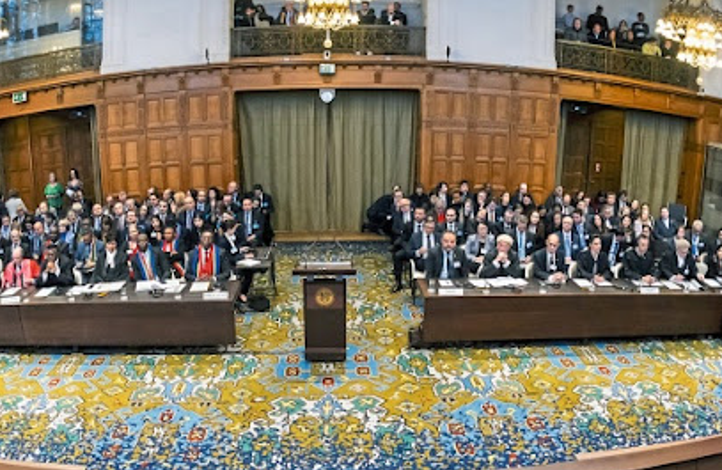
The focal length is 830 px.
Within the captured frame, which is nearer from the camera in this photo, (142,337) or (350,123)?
(142,337)

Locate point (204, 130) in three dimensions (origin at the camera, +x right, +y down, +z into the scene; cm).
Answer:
(-290, -192, 1569)

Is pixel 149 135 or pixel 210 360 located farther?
pixel 149 135

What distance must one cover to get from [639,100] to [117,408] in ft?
38.1

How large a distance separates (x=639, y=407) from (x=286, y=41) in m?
9.62

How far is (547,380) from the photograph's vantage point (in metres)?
9.33

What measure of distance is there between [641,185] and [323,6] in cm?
1005

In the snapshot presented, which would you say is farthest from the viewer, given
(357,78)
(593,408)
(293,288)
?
(357,78)

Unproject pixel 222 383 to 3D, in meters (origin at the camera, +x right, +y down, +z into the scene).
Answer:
(-1.56, 1.69, 9.30)

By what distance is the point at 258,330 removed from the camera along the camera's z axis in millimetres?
10989

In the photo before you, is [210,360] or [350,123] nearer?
[210,360]

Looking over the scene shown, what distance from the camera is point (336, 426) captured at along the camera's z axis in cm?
822

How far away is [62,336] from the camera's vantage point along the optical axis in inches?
400

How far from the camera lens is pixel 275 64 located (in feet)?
50.6

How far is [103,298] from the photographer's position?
33.1 feet

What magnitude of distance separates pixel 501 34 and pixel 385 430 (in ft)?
31.2

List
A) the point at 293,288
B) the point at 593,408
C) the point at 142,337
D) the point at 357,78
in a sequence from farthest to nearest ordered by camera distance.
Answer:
the point at 357,78 → the point at 293,288 → the point at 142,337 → the point at 593,408

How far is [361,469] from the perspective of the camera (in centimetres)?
742

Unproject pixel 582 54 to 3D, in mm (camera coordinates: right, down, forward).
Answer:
(4156, -3365, 15796)

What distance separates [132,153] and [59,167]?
223 cm

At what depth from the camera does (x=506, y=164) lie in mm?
15862

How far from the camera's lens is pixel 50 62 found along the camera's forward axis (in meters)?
16.1

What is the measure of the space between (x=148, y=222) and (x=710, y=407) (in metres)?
8.50
